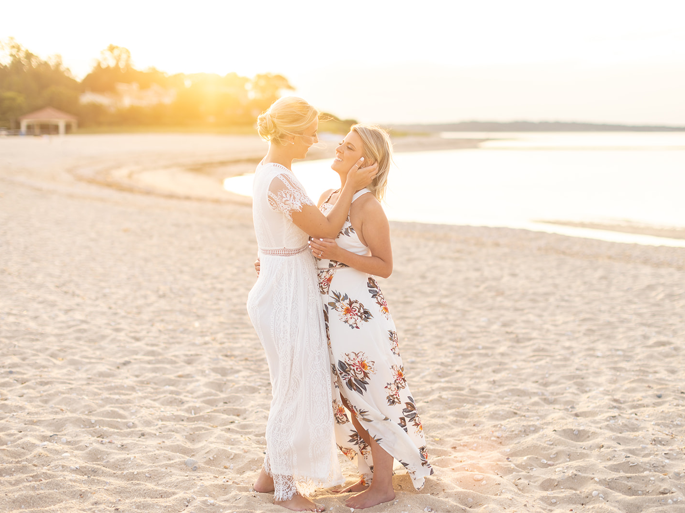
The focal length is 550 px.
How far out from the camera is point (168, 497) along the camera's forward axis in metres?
3.12

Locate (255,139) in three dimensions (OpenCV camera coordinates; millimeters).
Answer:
(-8660, -11768, 54958)

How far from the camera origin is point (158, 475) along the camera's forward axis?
3365mm

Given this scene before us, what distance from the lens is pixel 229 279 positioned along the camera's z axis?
852 centimetres

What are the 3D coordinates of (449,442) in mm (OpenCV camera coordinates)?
(778, 1349, 3928)

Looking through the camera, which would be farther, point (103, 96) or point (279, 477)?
point (103, 96)

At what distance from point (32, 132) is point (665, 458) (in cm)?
5651

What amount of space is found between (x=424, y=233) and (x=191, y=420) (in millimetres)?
10152

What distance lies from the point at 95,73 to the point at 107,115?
15.8 meters

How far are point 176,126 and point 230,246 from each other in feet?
184

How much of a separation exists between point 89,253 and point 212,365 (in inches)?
205

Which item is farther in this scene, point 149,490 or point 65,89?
point 65,89

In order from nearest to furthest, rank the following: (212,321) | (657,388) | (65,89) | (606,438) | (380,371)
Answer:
(380,371), (606,438), (657,388), (212,321), (65,89)

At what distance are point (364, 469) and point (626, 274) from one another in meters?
7.49

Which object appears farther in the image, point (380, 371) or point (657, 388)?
point (657, 388)

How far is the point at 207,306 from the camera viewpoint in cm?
715

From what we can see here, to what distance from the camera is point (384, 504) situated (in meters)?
3.05

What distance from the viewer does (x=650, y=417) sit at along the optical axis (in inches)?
162

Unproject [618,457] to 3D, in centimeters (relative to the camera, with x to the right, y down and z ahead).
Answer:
(183, 133, 355)

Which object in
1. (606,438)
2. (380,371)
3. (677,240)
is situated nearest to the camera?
(380,371)

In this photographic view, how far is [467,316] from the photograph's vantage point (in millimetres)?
6976

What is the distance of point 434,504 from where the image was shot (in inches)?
121

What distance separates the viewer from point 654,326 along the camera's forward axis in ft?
20.7
